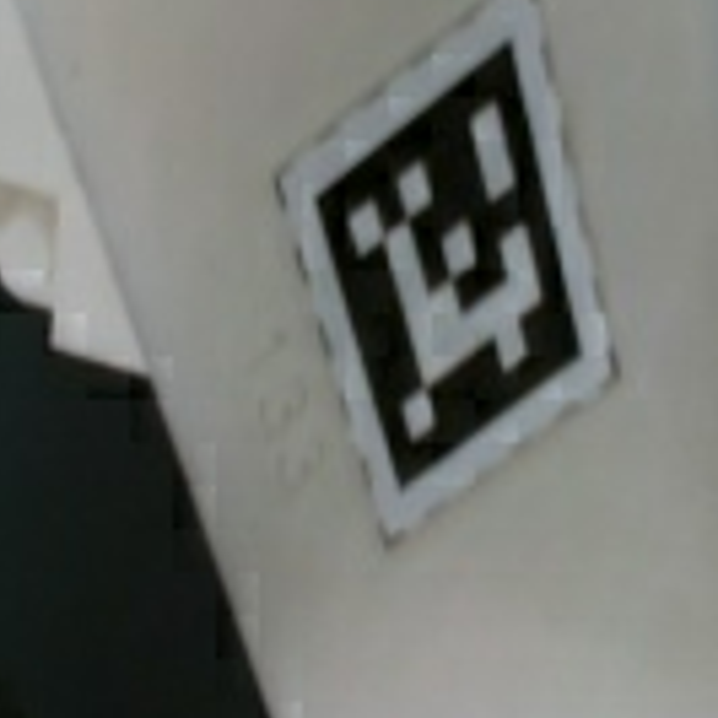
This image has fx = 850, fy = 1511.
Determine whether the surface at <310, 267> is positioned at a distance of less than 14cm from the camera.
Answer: Yep
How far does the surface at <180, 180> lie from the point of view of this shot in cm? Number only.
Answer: 7.4
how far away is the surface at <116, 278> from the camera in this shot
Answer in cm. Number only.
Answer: 7.6
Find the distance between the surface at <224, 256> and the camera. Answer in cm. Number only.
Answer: 7.6
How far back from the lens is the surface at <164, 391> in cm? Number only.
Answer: 7.9
